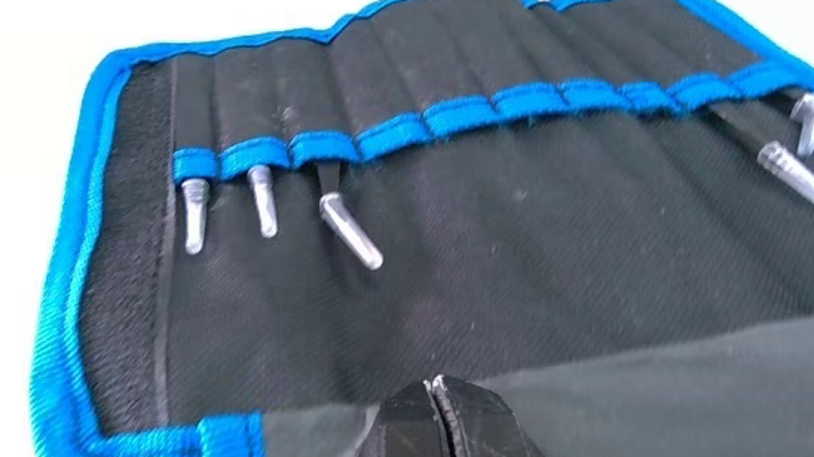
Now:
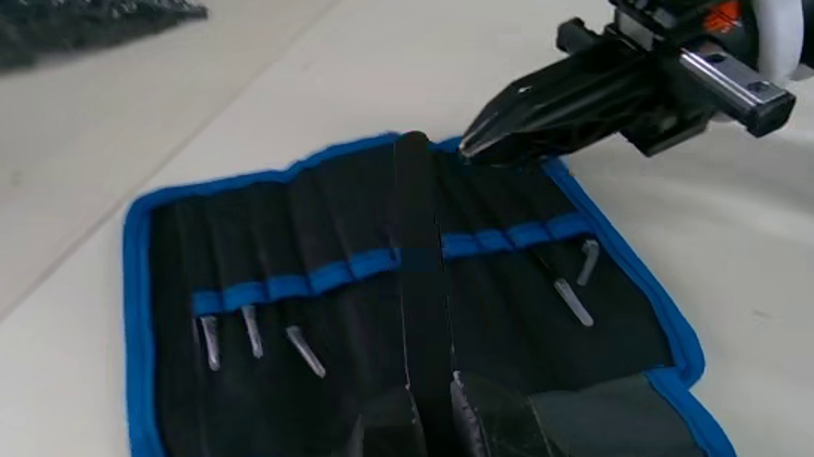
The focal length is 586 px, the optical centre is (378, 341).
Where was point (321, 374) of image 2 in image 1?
[375, 264]
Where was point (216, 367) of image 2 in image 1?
[196, 249]
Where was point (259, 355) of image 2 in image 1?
[271, 233]
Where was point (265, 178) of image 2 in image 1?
[297, 35]
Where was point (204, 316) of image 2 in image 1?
[188, 181]
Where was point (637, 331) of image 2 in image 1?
out of view
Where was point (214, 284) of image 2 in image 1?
[210, 143]
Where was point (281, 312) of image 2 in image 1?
[312, 180]
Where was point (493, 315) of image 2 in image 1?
[667, 188]
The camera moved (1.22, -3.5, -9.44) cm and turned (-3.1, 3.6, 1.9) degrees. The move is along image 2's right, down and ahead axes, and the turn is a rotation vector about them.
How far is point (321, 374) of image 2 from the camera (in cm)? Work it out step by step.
In image 1: (375, 264)
Lens distortion: small
Without the rotation = (375, 264) rotated by (3.1, -3.6, -1.9) degrees = (335, 232)
Shift in y = 232 − 374 = -142 px
Pixels from centre = 232 − 341 = -109 px
Depth = (focal length × move down − pixels from centre × move ahead) ÷ shift = (586 × (-3.5) − (-109) × (-9.44)) ÷ (-142) = (-2051 − 1028.96) ÷ (-142) = -3079.96 ÷ (-142) = 21.7 cm
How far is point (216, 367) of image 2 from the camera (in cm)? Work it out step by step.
In image 1: (196, 249)
Lens distortion: small
Without the rotation = (196, 249) rotated by (3.1, -3.6, -1.9) degrees = (149, 221)
Shift in y = 221 − 367 = -146 px
Pixels from centre = 221 − 341 = -120 px
Depth = (focal length × move down − pixels from centre × move ahead) ÷ shift = (586 × (-3.5) − (-120) × (-9.44)) ÷ (-146) = (-2051 − 1132.8) ÷ (-146) = -3183.8 ÷ (-146) = 21.8 cm
